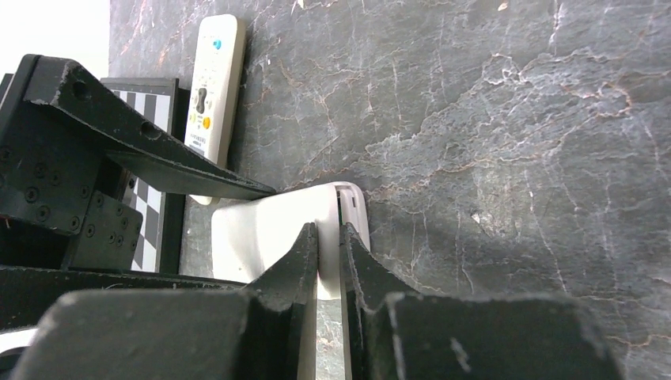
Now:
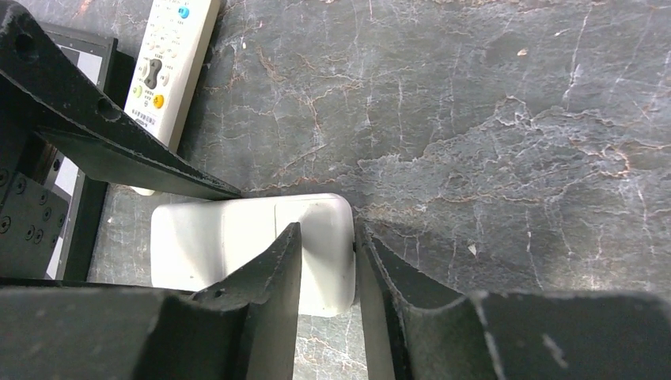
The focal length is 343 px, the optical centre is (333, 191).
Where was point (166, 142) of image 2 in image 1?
[213, 156]
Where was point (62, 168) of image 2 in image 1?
[151, 191]
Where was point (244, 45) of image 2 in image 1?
[268, 61]
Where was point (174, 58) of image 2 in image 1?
[214, 84]
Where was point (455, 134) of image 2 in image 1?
[447, 103]
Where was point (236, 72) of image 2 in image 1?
[265, 86]
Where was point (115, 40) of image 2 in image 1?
[176, 80]
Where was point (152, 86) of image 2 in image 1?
[201, 111]
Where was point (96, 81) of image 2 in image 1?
[167, 116]
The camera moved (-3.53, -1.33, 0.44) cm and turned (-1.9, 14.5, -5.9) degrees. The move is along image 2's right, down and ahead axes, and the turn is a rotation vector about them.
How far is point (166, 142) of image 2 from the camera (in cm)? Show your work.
In image 1: (213, 156)
Lens distortion: small
Without the rotation = (213, 156) rotated by (1.9, -14.5, 5.9) degrees = (109, 120)
Shift in x = 109 - 166 = -57 px
Pixels from centre = 109 - 333 = -224 px
Depth = (focal length × move right - pixels from centre × move ahead) / shift = (343 × (-3.53) - (-224) × 0.44) / (-57) = (-1210.79 - (-98.56)) / (-57) = -1112.23 / (-57) = 19.5 cm
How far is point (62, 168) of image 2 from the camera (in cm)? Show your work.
In image 1: (151, 191)
Lens distortion: small
Without the rotation = (151, 191) rotated by (1.9, -14.5, 5.9) degrees = (21, 151)
Shift in x = 21 - 62 = -41 px
Pixels from centre = 21 - 333 = -312 px
Depth = (focal length × move right - pixels from centre × move ahead) / shift = (343 × (-3.53) - (-312) × 0.44) / (-41) = (-1210.79 - (-137.28)) / (-41) = -1073.51 / (-41) = 26.2 cm
